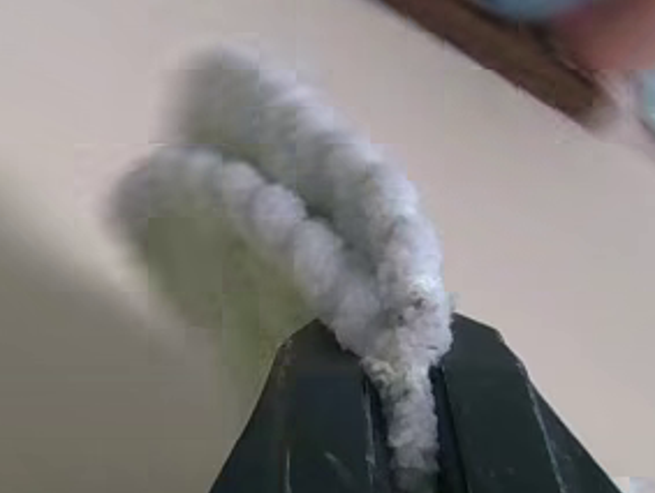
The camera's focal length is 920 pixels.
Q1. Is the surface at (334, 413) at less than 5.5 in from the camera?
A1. Yes

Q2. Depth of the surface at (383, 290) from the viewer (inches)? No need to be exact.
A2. 3 in

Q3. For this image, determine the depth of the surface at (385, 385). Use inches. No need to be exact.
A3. 3 in

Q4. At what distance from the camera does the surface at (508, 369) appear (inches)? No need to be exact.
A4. 3 in

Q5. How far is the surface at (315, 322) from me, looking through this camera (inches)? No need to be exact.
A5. 3 in

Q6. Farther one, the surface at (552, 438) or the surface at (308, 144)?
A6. The surface at (308, 144)

